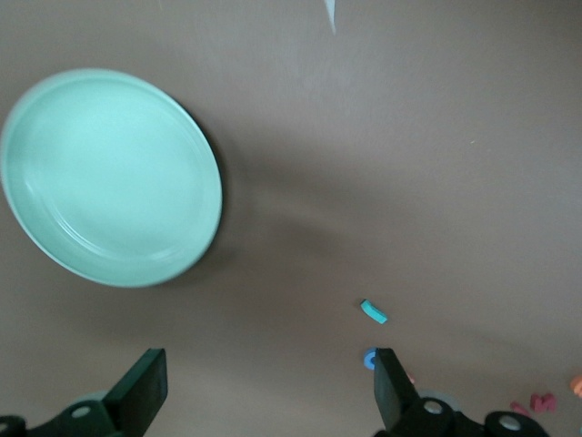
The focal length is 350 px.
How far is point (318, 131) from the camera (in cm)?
32.9
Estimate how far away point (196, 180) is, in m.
0.34
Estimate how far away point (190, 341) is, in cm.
40.2
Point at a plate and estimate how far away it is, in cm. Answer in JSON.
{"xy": [112, 186], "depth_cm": 34.2}
